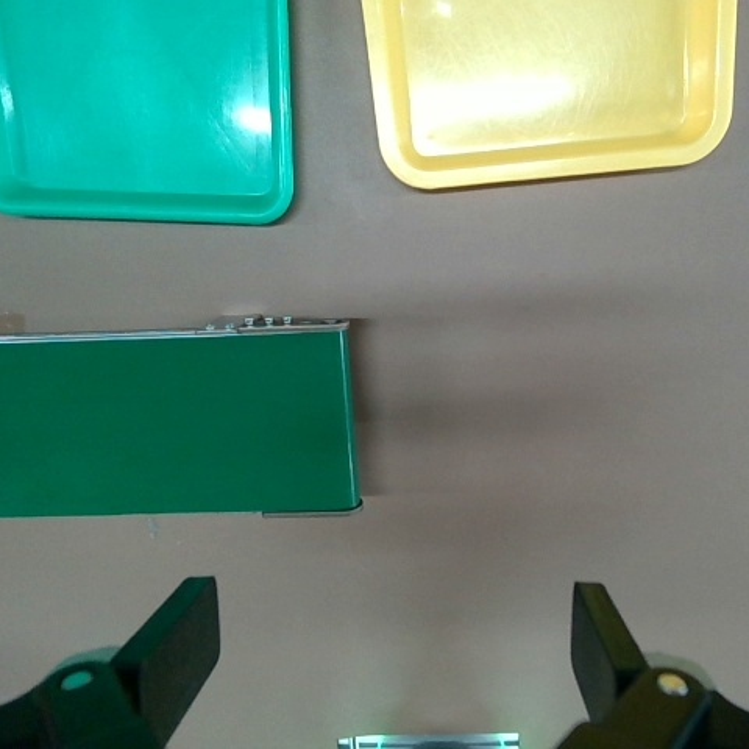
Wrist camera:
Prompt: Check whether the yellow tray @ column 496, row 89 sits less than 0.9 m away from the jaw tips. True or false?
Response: true

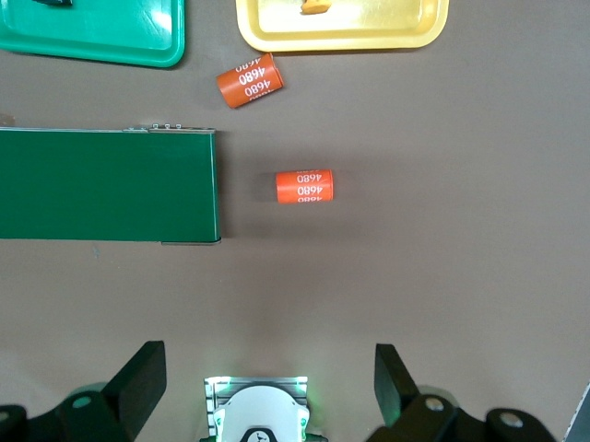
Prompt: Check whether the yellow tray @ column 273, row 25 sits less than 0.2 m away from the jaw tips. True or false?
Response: false

